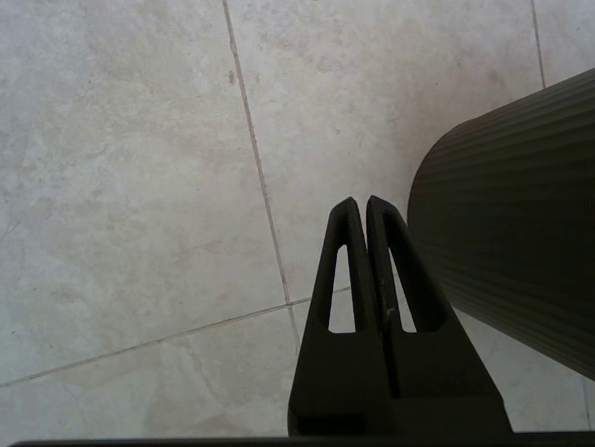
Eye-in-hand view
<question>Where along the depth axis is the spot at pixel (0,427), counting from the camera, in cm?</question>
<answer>Roughly 30.9cm</answer>
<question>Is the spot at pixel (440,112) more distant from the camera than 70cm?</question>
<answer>No</answer>
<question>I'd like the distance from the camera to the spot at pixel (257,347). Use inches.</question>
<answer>Roughly 13.7in</answer>
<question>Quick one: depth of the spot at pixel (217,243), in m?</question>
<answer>Roughly 0.339m</answer>
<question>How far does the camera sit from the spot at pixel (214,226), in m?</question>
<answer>Roughly 0.338m</answer>
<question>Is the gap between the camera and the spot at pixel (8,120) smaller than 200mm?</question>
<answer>No</answer>
